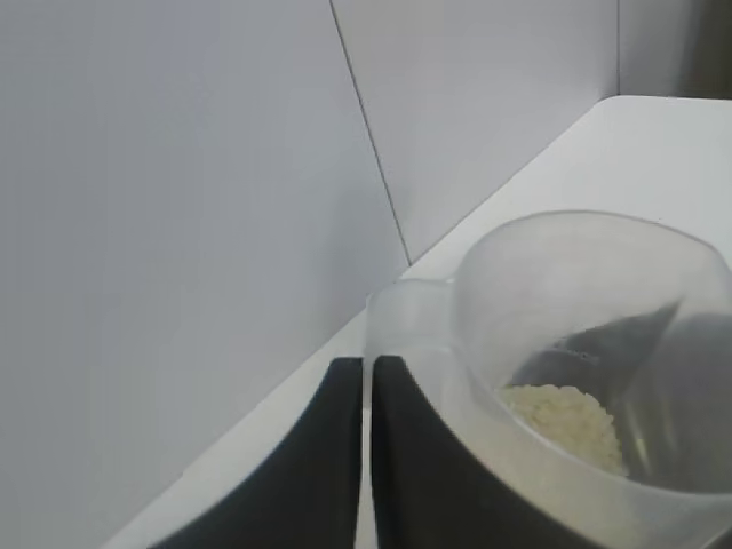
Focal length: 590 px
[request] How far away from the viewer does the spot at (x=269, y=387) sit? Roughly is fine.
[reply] 50 centimeters
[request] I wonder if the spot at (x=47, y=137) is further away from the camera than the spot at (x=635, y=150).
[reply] no
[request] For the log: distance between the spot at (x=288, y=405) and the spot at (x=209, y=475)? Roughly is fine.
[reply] 8 centimeters
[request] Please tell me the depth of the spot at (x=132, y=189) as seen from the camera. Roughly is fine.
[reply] 36 centimeters
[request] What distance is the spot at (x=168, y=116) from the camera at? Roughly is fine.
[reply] 36 centimeters
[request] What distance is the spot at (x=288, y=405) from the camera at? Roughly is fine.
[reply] 48 centimeters
